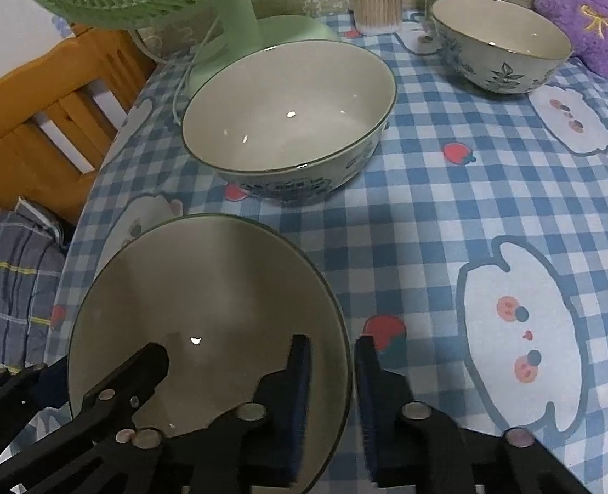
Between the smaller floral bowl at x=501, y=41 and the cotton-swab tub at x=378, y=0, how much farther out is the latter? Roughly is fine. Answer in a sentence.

The cotton-swab tub at x=378, y=0 is more remote from the camera than the smaller floral bowl at x=501, y=41 by 43 mm.

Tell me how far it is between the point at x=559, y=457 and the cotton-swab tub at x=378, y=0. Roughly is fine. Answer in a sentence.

The Euclidean distance from the point at x=559, y=457 to the cotton-swab tub at x=378, y=0 measures 410 mm.

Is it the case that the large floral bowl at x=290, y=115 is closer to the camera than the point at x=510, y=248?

No.

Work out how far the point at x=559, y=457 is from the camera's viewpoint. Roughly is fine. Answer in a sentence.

The point at x=559, y=457 is at a depth of 115 mm.

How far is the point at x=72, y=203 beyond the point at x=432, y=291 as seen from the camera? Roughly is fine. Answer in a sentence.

The distance from the camera to the point at x=72, y=203 minus the distance to the point at x=432, y=291 comes out to 490 mm.

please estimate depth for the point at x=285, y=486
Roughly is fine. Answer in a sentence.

The scene depth at the point at x=285, y=486 is 60 mm.

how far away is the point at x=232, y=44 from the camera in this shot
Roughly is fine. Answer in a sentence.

The estimated depth of the point at x=232, y=44 from the camera is 293 mm.

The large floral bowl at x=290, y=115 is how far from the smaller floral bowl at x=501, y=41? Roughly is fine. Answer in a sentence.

The actual distance between the smaller floral bowl at x=501, y=41 and the large floral bowl at x=290, y=115 is close to 217 mm.

